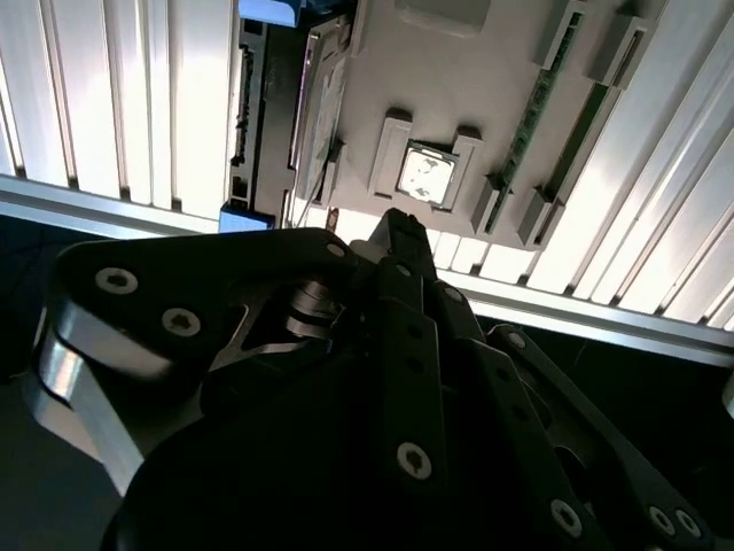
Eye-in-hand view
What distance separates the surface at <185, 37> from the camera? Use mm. Approximately 285 millimetres.
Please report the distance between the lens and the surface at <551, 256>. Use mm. Approximately 354 millimetres.
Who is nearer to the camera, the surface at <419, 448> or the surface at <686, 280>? The surface at <419, 448>.
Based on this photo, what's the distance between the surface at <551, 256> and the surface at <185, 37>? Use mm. Approximately 301 millimetres.
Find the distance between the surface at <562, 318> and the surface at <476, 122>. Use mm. Approximately 190 millimetres.
